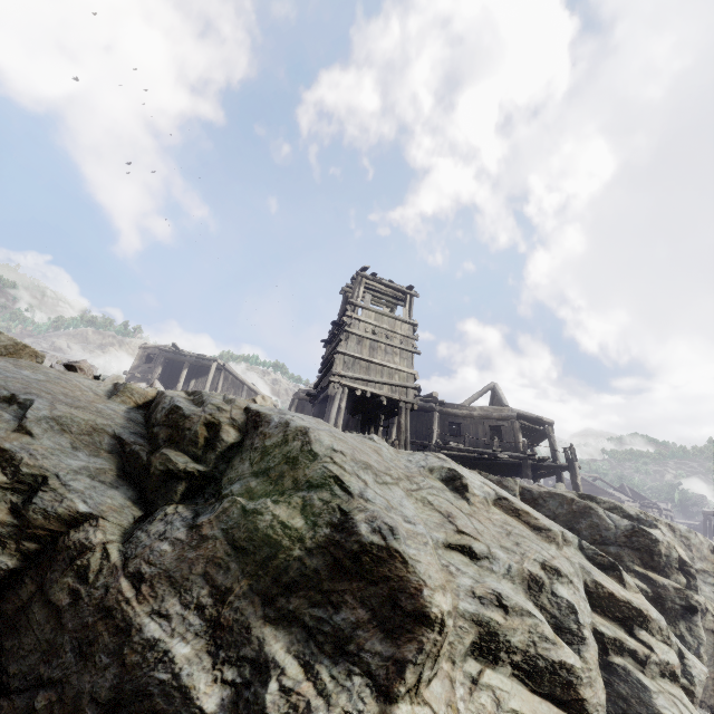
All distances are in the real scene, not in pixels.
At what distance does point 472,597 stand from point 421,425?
1868cm

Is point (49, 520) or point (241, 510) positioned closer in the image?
point (241, 510)

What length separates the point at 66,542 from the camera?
4043 millimetres

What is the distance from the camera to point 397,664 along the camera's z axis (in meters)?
3.01

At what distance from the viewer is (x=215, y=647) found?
3.22m

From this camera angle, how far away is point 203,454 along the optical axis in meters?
5.00

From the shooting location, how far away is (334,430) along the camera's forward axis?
206 inches

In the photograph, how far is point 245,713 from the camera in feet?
9.47

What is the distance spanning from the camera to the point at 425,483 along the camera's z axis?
5.84 meters

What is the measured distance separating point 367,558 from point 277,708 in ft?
4.19

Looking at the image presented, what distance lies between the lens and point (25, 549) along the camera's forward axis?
13.4 ft

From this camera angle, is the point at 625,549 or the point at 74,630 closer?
the point at 74,630

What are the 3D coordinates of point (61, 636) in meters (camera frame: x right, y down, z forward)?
(-2.95, 2.80, 3.57)

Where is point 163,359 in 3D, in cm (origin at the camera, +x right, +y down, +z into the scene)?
(-1688, 24, 3112)

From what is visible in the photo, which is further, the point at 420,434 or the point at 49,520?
the point at 420,434

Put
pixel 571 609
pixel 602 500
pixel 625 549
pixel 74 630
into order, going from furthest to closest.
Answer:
1. pixel 602 500
2. pixel 625 549
3. pixel 571 609
4. pixel 74 630

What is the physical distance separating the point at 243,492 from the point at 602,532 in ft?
28.2

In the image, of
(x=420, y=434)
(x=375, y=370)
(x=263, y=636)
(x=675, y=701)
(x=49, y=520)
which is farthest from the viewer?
(x=420, y=434)

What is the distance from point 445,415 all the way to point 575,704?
18.7 m

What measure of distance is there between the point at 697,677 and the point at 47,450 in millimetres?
10791

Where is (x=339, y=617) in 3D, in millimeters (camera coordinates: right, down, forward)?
(-159, 2391, 3277)

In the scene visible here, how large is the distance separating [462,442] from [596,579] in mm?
16110

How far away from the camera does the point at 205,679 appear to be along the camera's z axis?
306 centimetres
